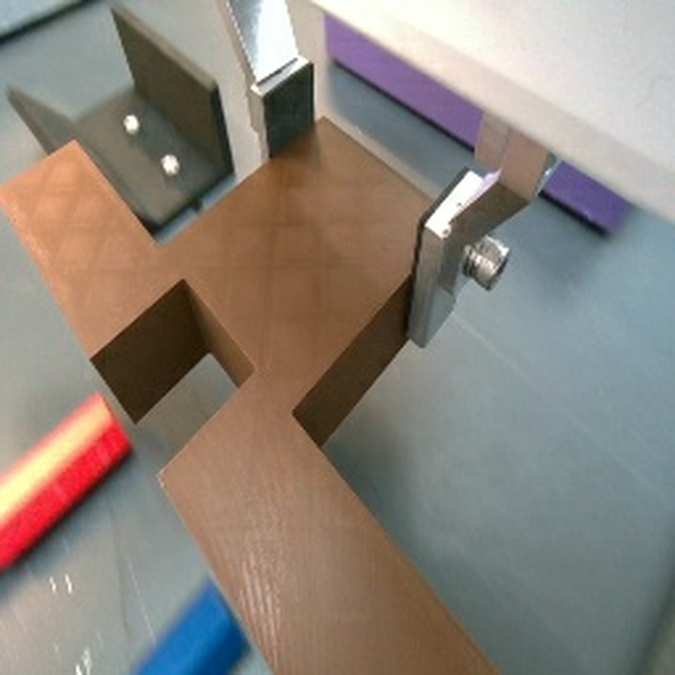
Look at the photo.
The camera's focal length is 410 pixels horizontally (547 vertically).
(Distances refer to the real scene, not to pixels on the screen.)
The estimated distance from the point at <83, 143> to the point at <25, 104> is 33 millimetres.
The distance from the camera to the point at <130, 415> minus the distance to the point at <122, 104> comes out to -168 millimetres.
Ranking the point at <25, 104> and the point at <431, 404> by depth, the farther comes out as the point at <25, 104>.
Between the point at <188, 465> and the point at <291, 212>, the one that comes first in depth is the point at <188, 465>.
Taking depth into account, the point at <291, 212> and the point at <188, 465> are 72 millimetres apart.
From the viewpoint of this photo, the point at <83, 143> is 275 millimetres away.
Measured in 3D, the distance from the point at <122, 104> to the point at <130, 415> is 242 millimetres.
